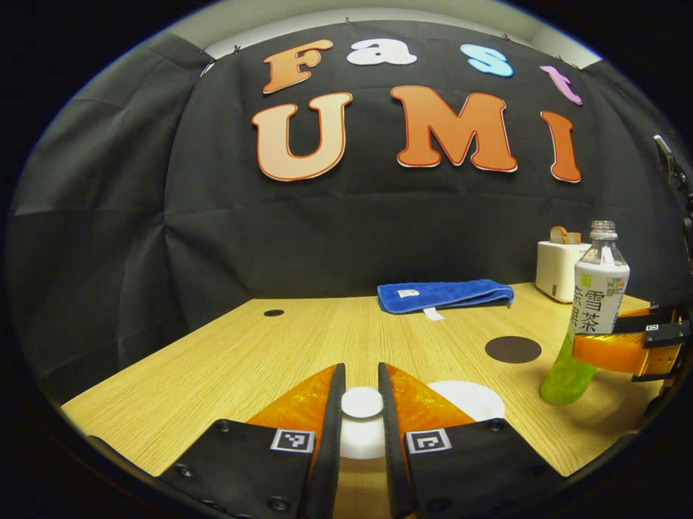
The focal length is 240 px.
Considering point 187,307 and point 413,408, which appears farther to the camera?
point 187,307

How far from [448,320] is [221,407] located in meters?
0.473

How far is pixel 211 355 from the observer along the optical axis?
353mm

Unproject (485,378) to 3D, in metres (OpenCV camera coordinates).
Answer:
(0.186, 0.182, 0.244)

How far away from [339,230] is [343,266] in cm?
11.7

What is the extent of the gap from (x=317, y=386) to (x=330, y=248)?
0.576 meters

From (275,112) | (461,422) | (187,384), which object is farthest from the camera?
(275,112)

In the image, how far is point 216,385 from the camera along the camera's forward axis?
0.259 meters

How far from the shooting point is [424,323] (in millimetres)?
484

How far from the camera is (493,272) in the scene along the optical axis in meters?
0.615

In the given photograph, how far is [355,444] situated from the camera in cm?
7.1

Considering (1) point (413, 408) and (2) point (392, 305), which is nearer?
(1) point (413, 408)

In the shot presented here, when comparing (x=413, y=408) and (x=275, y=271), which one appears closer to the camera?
(x=413, y=408)

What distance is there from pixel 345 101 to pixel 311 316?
0.695 meters

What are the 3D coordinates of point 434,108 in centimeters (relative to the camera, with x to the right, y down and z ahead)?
(23.9, -48.6, 50.9)

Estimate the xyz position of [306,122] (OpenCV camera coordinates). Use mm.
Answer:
(-123, -458, 589)

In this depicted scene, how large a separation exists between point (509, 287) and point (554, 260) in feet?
0.514

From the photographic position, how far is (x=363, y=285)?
69.6cm

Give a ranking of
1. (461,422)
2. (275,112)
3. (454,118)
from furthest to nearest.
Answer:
(275,112)
(454,118)
(461,422)

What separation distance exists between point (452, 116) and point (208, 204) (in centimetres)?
77.8

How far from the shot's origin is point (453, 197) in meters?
0.578

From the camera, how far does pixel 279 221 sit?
66.8 cm

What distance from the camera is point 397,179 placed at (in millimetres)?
594
